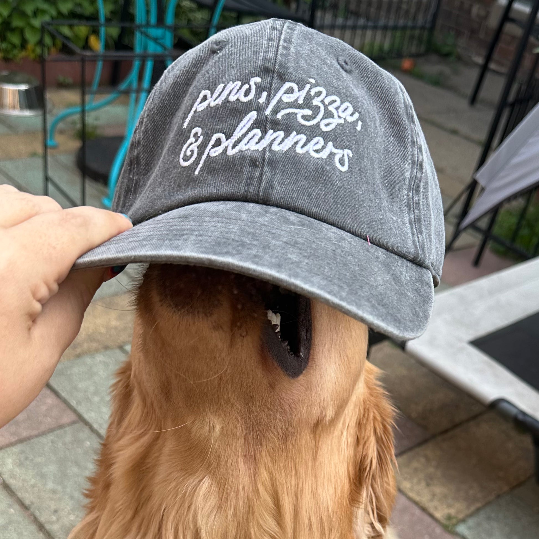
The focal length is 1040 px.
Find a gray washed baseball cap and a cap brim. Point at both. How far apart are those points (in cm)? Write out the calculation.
Gray washed baseball cap: at (285, 175), depth ≈ 55.1 cm
Cap brim: at (284, 261), depth ≈ 50.9 cm
Offset in the image plane ≈ 4.6 cm
Depth offset = 55.1 - 50.9 = 4.2 cm
Straight-line distance = √(offset in the image plane² + depth offset²) = √(4.6² + 4.2²) = 6.2 cm
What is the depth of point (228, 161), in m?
0.554
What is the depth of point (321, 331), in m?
0.568
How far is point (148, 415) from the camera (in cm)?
61.3
